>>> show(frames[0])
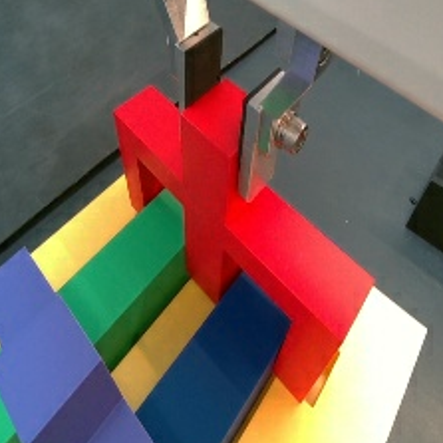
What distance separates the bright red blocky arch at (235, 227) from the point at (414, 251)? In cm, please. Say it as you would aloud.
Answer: twenty-three centimetres
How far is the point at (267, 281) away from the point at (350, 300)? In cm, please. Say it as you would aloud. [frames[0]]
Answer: four centimetres
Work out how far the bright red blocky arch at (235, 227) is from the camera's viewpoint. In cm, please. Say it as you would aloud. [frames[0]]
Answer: fifteen centimetres
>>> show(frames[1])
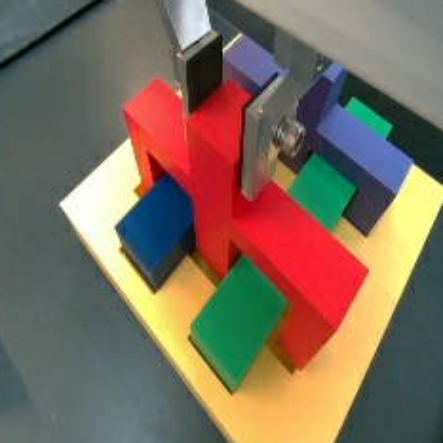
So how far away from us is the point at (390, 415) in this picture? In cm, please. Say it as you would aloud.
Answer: twenty-four centimetres
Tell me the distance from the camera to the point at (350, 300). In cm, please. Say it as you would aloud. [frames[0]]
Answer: thirteen centimetres
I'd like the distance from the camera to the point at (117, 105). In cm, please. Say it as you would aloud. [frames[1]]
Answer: thirty-five centimetres
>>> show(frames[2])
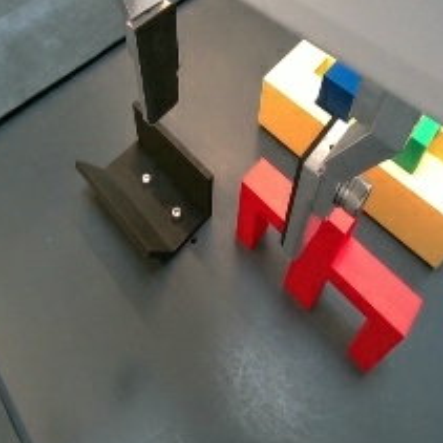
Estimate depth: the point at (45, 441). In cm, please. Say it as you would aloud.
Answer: twenty-five centimetres
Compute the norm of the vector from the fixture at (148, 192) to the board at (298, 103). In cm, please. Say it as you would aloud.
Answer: eighteen centimetres
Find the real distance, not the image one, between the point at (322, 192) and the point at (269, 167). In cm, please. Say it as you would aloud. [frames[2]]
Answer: nineteen centimetres
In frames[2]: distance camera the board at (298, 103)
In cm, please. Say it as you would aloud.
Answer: thirty-six centimetres
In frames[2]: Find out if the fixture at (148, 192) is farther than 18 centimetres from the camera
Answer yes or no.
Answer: yes
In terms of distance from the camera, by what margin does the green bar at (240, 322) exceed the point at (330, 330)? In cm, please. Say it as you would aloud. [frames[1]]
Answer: four centimetres
